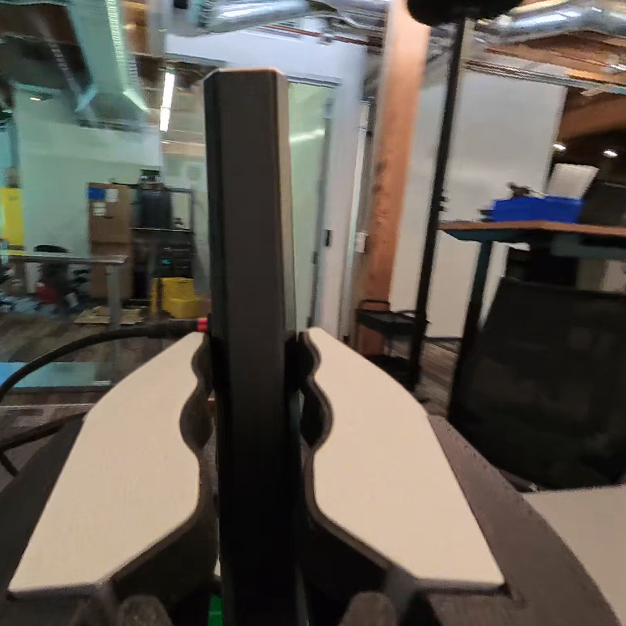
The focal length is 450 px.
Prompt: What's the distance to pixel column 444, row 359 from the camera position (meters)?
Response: 4.689

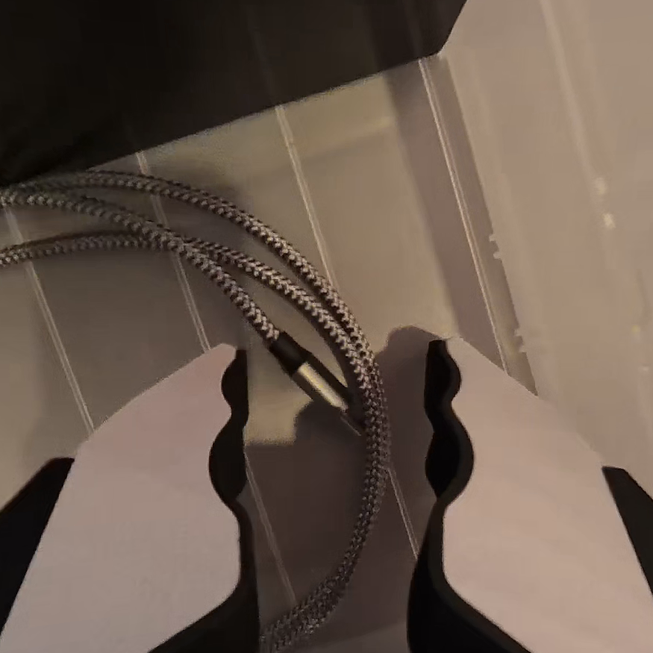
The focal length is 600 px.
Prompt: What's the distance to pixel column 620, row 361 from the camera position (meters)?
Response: 0.106

